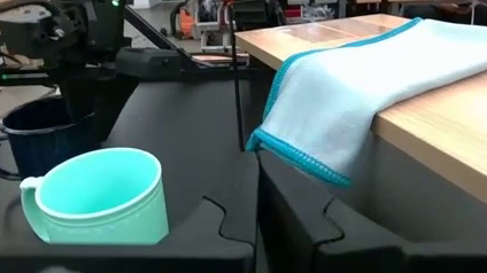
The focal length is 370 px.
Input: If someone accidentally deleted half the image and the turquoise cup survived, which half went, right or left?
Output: right
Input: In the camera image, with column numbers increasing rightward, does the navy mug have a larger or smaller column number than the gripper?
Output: smaller
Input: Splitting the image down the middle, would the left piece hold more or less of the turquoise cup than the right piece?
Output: more
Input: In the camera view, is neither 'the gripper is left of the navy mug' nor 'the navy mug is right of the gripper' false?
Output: no
